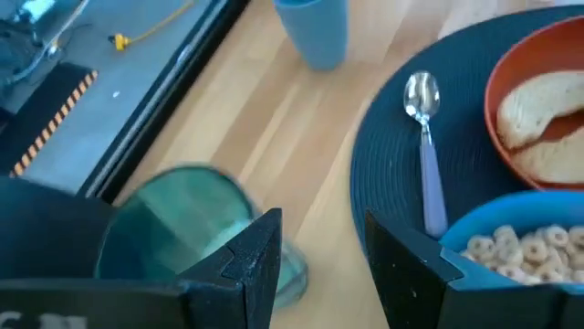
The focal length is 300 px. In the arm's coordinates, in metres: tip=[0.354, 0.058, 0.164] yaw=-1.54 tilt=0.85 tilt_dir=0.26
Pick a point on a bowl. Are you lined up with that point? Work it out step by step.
Bowl: pixel (548, 53)
Going straight down, the gripper lands at: (358, 277)
Gap right in the picture ≈ 0.198 m
Gap up in the picture ≈ 0.186 m
Picture right, in the arm's axes = (cos(yaw), sin(yaw)) = (cos(-1.54), sin(-1.54)) = (0.031, -1.000)
Picture up, in the arm's axes = (-sin(yaw), cos(yaw)) = (1.000, 0.031)
Move = gap right × picture right + gap up × picture up = 0.198 × (0.031, -1.000) + 0.186 × (1.000, 0.031) = (0.192, -0.192) m
Goal = tip + move = (0.354, 0.058) + (0.192, -0.192) = (0.546, -0.134) m
Distance to move = √(0.192² + (-0.192)²) = 0.272 m
Lined up (within 0.02 m)? 0.272 ≥ 0.02, so no
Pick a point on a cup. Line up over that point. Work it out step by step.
Cup: pixel (315, 21)
Going straight down, the gripper lands at: (358, 277)
Gap right in the picture ≈ -0.011 m
Gap up in the picture ≈ 0.224 m
Picture right, in the arm's axes = (cos(yaw), sin(yaw)) = (cos(-1.54), sin(-1.54)) = (0.031, -1.000)
Picture up, in the arm's axes = (-sin(yaw), cos(yaw)) = (1.000, 0.031)
Move = gap right × picture right + gap up × picture up = -0.011 × (0.031, -1.000) + 0.224 × (1.000, 0.031) = (0.224, 0.018) m
Goal = tip + move = (0.354, 0.058) + (0.224, 0.018) = (0.578, 0.076) m
Distance to move = √(0.224² + 0.018²) = 0.225 m
Lined up to begin with (within 0.02 m)? 0.225 ≥ 0.02, so no
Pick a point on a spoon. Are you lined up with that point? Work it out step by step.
Spoon: pixel (421, 92)
Going straight down, the gripper lands at: (358, 277)
Gap right in the picture ≈ 0.081 m
Gap up in the picture ≈ 0.166 m
Picture right, in the arm's axes = (cos(yaw), sin(yaw)) = (cos(-1.54), sin(-1.54)) = (0.031, -1.000)
Picture up, in the arm's axes = (-sin(yaw), cos(yaw)) = (1.000, 0.031)
Move = gap right × picture right + gap up × picture up = 0.081 × (0.031, -1.000) + 0.166 × (1.000, 0.031) = (0.169, -0.076) m
Goal = tip + move = (0.354, 0.058) + (0.169, -0.076) = (0.523, -0.018) m
Distance to move = √(0.169² + (-0.076)²) = 0.185 m
Lined up (within 0.02 m)? 0.185 ≥ 0.02, so no
